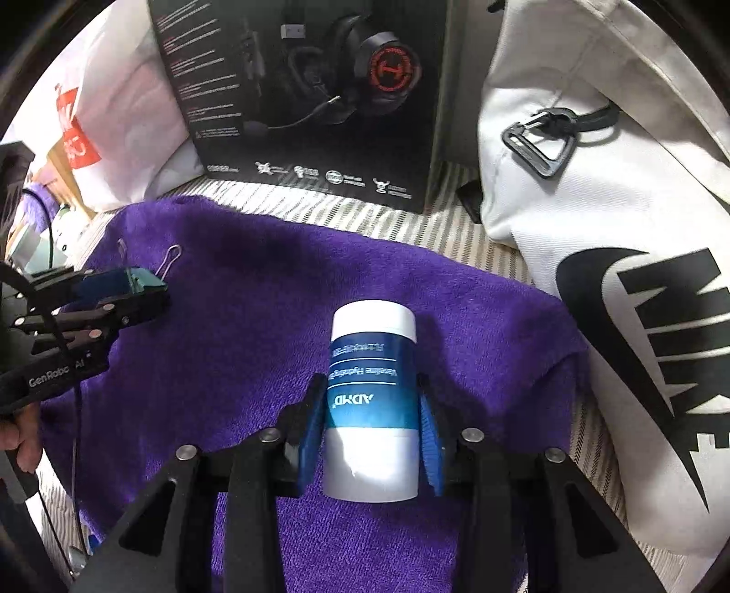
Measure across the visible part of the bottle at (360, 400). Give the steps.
Real size ≈ 3.1 cm
Endpoints: (327, 400), (417, 402)
Apparent size = √((417 − 327)² + (402 − 400)²) = 90 px
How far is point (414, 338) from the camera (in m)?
0.106
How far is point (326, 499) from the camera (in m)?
0.101
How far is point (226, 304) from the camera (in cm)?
14.7
